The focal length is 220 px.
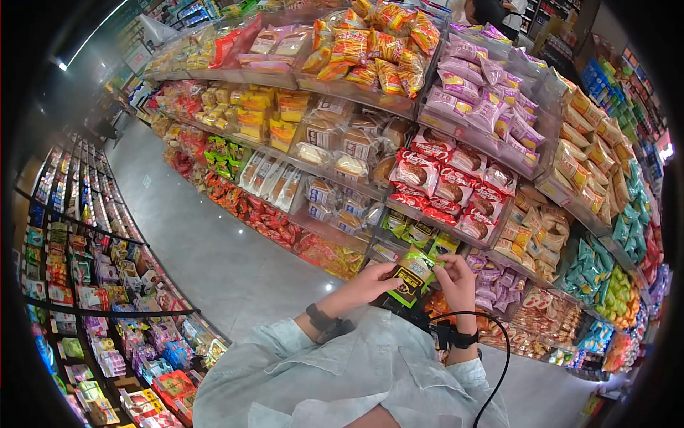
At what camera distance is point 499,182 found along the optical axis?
1.338 ft

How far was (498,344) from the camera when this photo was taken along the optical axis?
68.2 centimetres

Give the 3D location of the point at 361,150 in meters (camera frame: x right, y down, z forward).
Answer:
(0.039, -0.163, 0.529)

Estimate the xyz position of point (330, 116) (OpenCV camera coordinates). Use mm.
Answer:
(-41, -256, 522)

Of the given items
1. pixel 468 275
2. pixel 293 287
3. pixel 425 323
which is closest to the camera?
pixel 468 275

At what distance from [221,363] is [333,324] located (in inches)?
9.22

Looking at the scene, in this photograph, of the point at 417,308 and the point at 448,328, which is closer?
the point at 448,328

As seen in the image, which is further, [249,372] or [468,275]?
[468,275]

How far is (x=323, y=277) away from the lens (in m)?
1.493

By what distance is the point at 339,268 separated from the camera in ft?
2.837

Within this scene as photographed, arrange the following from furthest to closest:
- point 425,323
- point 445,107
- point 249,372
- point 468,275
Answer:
point 425,323
point 468,275
point 445,107
point 249,372

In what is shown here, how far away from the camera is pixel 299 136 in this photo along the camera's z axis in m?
0.584

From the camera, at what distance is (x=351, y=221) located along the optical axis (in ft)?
2.533

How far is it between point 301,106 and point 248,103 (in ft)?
0.625

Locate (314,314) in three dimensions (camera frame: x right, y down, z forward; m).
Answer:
(-0.063, 0.192, 0.394)

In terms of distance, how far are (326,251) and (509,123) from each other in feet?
2.548

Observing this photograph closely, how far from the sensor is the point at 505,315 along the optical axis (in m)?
0.594

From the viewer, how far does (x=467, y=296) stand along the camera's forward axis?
37.4 cm

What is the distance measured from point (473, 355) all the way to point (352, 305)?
29.6 cm

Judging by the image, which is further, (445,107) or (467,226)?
(467,226)

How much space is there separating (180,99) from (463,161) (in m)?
1.260

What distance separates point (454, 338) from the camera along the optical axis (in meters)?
0.375

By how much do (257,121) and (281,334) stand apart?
0.629m
